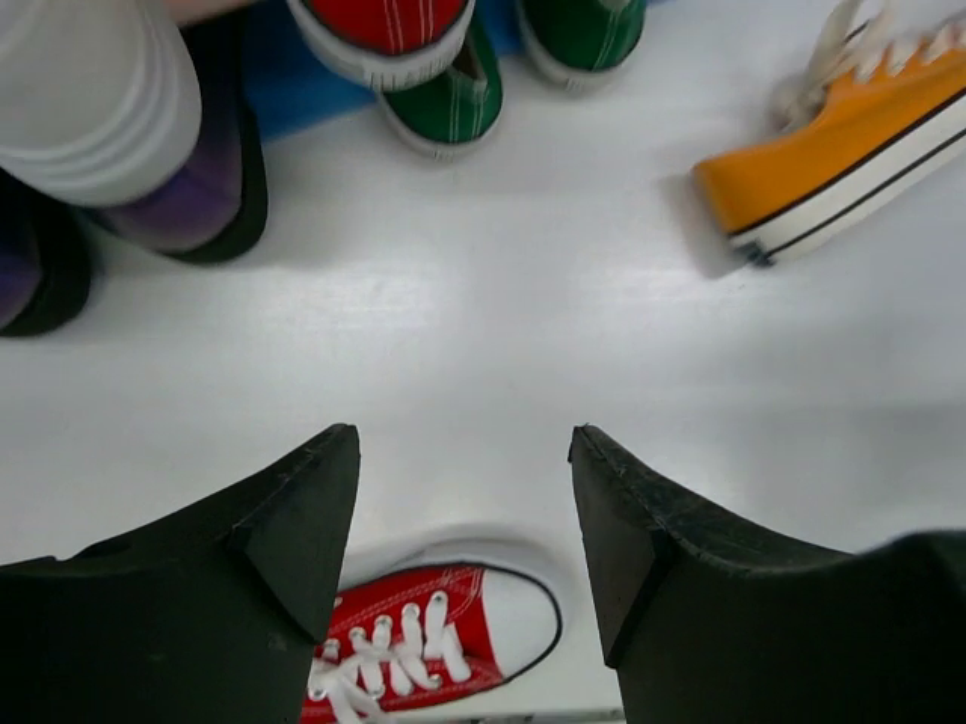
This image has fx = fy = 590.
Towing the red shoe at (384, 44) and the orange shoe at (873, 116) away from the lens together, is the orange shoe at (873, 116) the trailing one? No
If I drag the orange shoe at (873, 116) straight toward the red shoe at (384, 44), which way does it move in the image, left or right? Left
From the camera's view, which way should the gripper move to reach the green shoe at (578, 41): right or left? Right
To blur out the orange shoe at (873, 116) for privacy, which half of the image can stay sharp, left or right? Left
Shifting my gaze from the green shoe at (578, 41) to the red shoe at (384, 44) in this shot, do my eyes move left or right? Left
